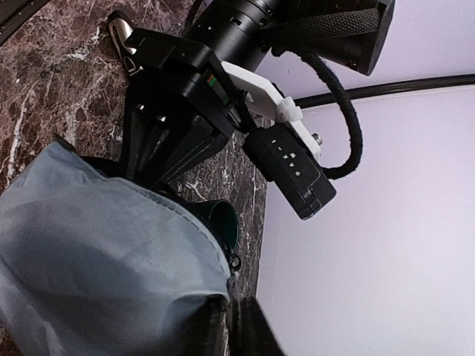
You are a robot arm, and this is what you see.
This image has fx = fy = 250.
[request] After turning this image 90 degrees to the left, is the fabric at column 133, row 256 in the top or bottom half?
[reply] bottom
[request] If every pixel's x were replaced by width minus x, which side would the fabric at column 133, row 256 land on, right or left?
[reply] right
